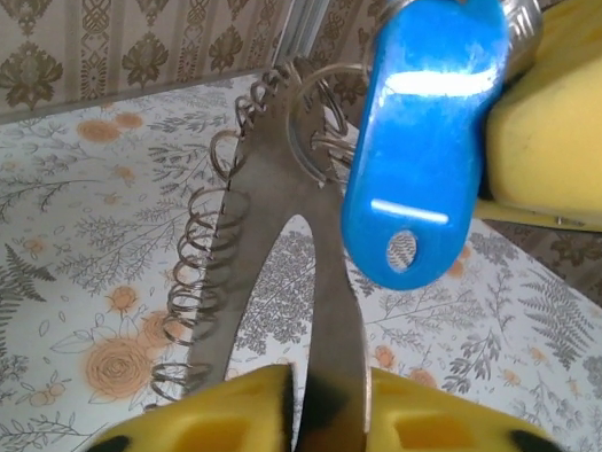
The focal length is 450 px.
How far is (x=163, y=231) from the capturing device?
1.325 feet

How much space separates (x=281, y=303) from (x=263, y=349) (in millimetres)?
50

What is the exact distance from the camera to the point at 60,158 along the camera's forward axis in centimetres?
42.2

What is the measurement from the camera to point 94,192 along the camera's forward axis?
0.408 meters

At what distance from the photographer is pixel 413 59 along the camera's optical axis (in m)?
0.062

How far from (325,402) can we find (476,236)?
54.7 cm

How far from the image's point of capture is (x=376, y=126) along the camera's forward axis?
0.062 m

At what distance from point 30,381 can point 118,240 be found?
0.131 metres

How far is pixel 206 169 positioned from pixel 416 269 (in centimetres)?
44.1

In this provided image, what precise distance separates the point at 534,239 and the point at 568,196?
0.661 meters

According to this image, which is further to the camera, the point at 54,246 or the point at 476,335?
the point at 476,335

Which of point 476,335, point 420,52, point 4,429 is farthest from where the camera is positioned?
point 476,335

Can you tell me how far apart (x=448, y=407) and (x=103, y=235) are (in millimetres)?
361

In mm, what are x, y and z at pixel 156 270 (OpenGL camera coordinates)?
(-119, -36, -372)

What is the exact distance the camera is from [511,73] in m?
0.074

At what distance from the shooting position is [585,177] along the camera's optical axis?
6.6 centimetres

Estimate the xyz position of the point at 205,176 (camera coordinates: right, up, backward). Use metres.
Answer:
(-0.101, 0.053, -0.477)

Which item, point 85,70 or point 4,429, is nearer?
point 4,429

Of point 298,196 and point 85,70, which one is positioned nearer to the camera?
point 298,196

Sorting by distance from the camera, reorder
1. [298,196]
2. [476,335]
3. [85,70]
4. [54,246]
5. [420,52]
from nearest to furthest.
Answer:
1. [420,52]
2. [298,196]
3. [54,246]
4. [476,335]
5. [85,70]

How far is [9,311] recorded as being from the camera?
307 millimetres

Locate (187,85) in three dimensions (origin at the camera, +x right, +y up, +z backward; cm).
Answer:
(-15.7, 19.5, -62.1)

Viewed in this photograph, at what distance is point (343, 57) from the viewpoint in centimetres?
73.0
